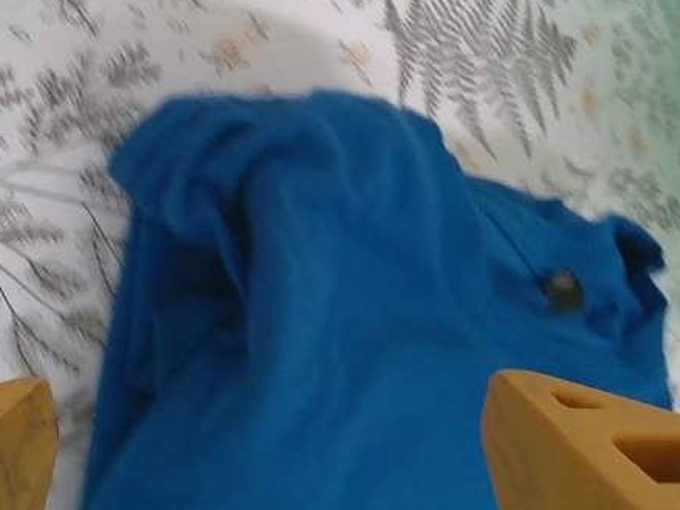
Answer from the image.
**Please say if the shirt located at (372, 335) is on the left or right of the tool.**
right

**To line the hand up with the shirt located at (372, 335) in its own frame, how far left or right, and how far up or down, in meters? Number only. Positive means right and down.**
[0.029, 0.039]

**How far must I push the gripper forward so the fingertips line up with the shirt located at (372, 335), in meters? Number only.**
0.063

